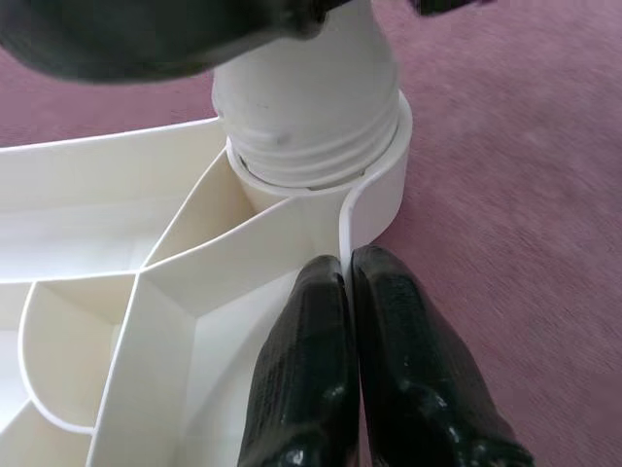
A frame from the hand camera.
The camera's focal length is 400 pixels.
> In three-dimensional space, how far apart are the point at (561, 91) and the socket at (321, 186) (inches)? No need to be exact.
Roughly 5 in in a straight line.
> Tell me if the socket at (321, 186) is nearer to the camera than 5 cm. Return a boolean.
false
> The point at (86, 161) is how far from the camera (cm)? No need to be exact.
The depth is 17 cm.
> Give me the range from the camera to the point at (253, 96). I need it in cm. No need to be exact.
10 cm.
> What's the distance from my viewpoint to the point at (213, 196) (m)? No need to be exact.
I'd say 0.14 m.
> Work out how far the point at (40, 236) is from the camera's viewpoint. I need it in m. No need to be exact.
The point at (40, 236) sits about 0.19 m away.
